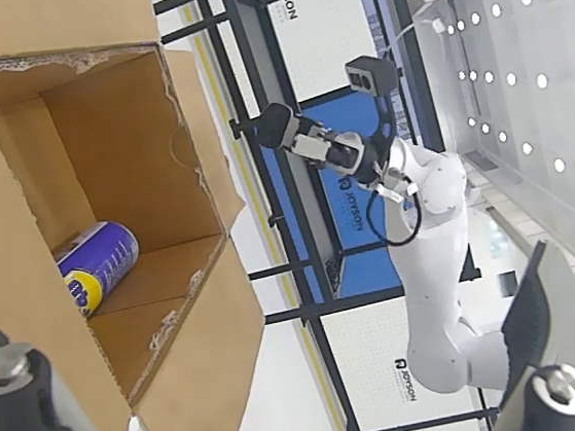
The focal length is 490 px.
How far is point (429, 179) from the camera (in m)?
0.640
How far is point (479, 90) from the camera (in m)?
6.268
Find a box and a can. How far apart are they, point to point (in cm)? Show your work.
Box: at (62, 121), depth ≈ 56.1 cm
Can: at (99, 257), depth ≈ 48.6 cm
Gap across the image ≈ 16.8 cm
Depth gap = 56.1 - 48.6 = 7.5 cm
Distance = √(gap across the image² + depth gap²) = √(16.8² + 7.5²) = 18.4 cm
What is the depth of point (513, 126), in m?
6.302
